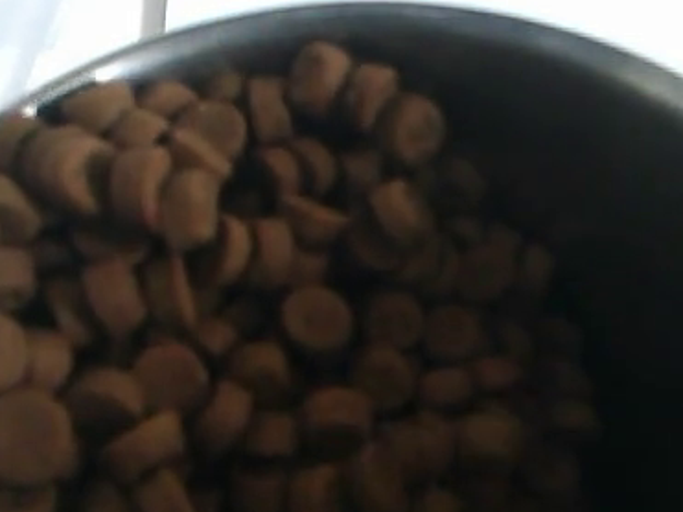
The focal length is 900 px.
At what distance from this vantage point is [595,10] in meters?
0.308

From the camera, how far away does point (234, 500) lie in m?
0.079

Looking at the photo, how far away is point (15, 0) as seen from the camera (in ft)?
1.076

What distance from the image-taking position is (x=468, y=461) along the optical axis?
85mm

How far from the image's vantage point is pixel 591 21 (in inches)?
12.17

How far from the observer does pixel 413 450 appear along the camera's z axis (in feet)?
0.271

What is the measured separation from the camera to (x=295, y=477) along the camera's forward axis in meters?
0.080

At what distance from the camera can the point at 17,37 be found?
33.5 centimetres
